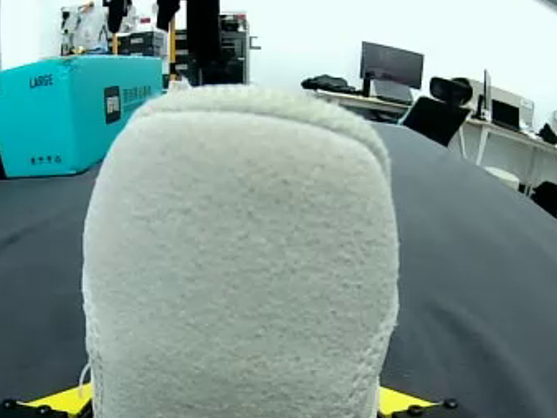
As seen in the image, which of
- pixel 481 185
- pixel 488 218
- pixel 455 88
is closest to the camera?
pixel 488 218

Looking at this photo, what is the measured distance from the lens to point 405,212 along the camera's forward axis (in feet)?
1.129

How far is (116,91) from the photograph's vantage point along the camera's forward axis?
484mm

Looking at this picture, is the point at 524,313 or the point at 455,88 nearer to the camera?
the point at 524,313

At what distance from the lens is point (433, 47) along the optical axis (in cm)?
294.3

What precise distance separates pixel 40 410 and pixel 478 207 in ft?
1.496

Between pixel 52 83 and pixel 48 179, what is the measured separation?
0.125 m

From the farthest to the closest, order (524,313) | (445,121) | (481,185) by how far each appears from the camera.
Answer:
(445,121), (481,185), (524,313)

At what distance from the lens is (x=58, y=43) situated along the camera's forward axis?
2.823 metres

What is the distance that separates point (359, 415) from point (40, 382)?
0.143m

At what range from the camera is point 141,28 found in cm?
278.2

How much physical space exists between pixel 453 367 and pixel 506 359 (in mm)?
41

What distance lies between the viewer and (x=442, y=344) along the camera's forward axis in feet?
0.552

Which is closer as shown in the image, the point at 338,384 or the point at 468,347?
the point at 338,384

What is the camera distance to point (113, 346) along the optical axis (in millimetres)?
49

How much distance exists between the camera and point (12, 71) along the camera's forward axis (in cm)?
32.6

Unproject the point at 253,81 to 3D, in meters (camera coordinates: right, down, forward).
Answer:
(-0.200, -1.176, 3.065)

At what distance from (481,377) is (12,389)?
23.2 centimetres

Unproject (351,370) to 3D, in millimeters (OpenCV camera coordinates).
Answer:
(13, 26, 52)

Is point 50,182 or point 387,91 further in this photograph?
point 387,91

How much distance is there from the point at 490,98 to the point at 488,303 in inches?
135.01

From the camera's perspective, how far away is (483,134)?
2.770 meters

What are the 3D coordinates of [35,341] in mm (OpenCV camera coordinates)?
(-125, 66, 139)
